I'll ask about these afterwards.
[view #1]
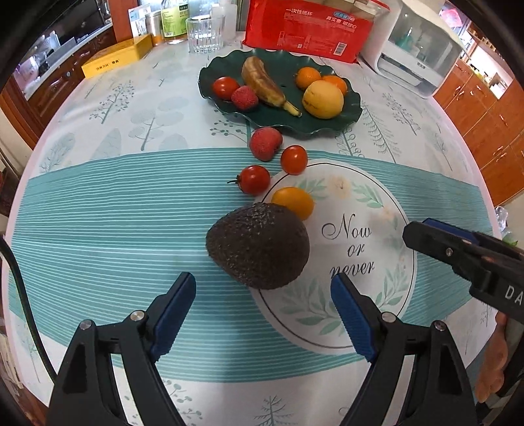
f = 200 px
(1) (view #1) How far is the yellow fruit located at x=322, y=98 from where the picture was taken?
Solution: 20.1 centimeters
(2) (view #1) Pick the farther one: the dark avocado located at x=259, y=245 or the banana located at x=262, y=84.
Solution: the banana
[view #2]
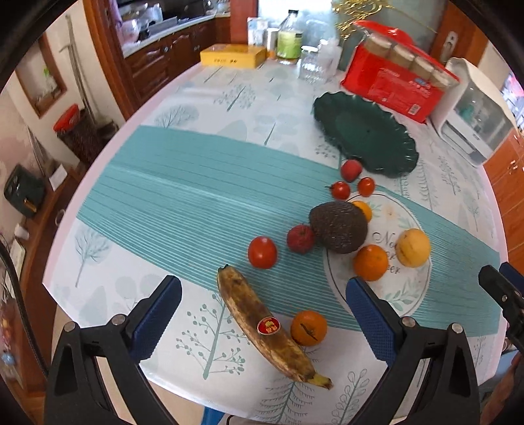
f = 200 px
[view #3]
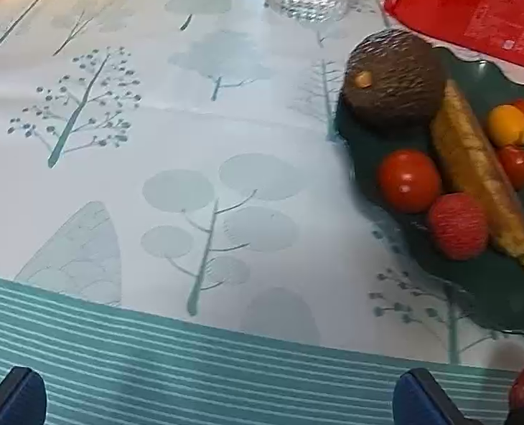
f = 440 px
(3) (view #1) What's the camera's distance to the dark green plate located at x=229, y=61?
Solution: 25.6 centimeters
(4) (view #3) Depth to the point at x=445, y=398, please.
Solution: 9.2 centimeters
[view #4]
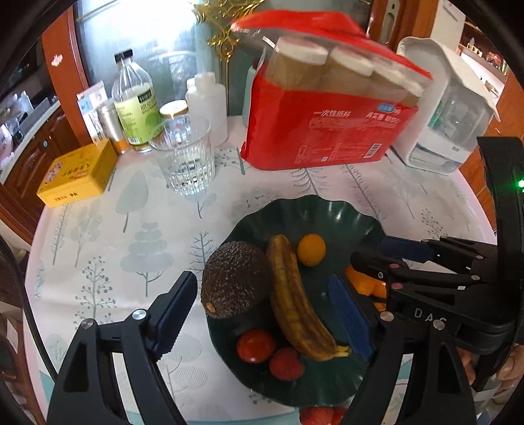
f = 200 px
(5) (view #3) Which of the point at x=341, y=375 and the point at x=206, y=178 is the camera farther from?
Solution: the point at x=206, y=178
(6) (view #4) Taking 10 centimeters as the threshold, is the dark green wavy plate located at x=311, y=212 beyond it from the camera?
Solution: yes
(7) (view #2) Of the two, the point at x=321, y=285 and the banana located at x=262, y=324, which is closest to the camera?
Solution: the banana located at x=262, y=324
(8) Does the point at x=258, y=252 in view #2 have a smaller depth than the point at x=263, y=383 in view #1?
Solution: no
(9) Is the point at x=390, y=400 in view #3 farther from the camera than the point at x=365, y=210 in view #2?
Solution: no
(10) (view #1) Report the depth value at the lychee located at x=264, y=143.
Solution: 18.1 centimeters
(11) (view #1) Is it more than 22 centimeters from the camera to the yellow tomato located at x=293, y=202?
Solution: no
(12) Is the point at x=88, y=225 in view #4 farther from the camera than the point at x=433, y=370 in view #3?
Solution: yes
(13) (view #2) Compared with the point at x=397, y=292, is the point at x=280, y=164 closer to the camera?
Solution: no
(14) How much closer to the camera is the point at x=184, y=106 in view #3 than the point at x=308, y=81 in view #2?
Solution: 15.4 centimeters
